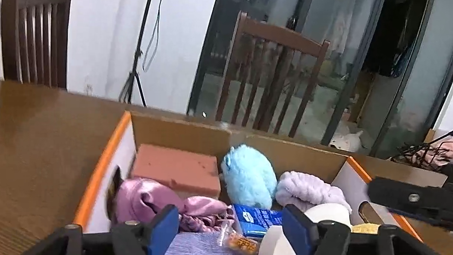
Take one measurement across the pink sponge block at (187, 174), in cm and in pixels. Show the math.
True span ≈ 9.8 cm
Endpoints: (133, 165), (219, 180)
Apparent span = sqrt((219 - 133)^2 + (180 - 165)^2) = 87 px
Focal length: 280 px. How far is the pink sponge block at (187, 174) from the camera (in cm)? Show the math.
Distance = focal length * true span / apparent span = 280 * 9.8 / 87 = 31.5 cm
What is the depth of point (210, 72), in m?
1.919
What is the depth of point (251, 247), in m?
0.225
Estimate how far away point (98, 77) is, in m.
1.524
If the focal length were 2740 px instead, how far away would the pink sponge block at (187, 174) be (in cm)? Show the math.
Distance = focal length * true span / apparent span = 2740 * 9.8 / 87 = 308.6 cm
